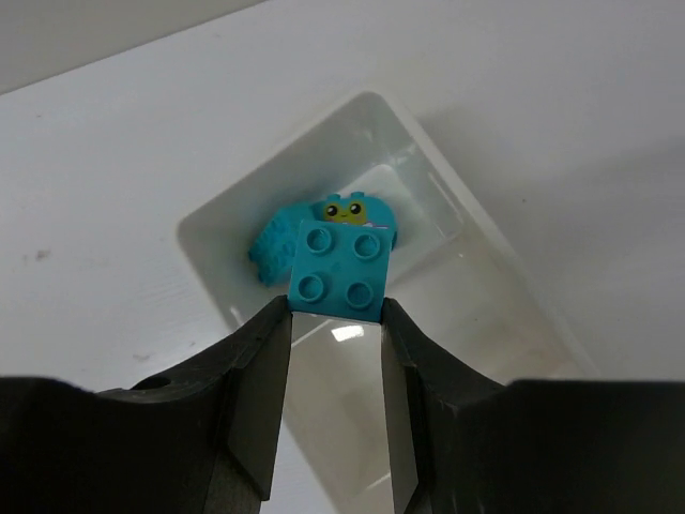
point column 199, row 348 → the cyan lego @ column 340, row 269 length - 21.6cm
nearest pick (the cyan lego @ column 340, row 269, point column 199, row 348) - The cyan lego @ column 340, row 269
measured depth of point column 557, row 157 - 29.0cm
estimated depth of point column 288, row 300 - 13.7cm
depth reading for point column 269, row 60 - 32.5cm
